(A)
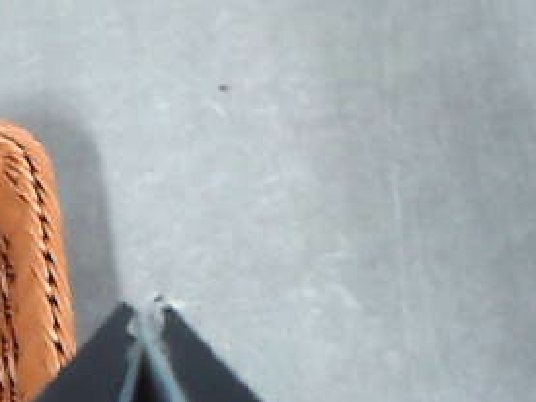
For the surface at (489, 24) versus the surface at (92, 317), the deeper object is the surface at (489, 24).
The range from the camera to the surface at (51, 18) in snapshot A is 0.50 metres.
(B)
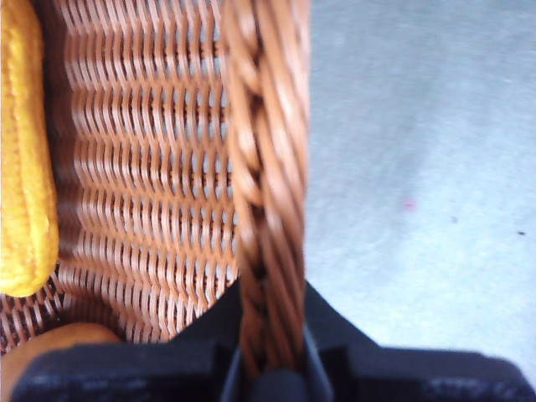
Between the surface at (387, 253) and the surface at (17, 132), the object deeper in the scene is the surface at (387, 253).
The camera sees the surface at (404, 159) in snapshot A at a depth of 0.49 metres.
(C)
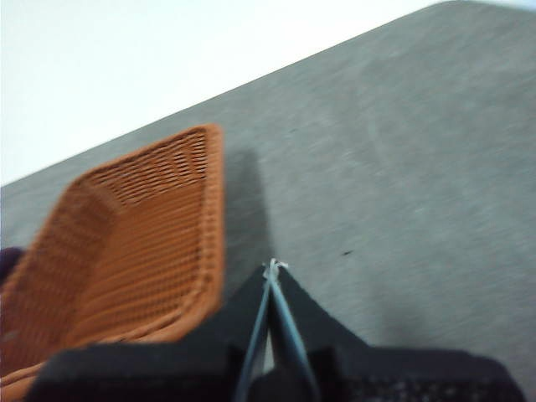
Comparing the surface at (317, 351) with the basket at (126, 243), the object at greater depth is the basket at (126, 243).
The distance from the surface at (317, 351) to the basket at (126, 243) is 0.36 metres.
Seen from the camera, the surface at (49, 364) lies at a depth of 0.05 metres.
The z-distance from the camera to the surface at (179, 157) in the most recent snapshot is 0.42 metres.
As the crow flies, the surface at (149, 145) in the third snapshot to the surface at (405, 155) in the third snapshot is 0.27 metres.
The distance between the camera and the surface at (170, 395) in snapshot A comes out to 0.10 metres.
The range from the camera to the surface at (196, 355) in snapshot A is 0.11 metres.
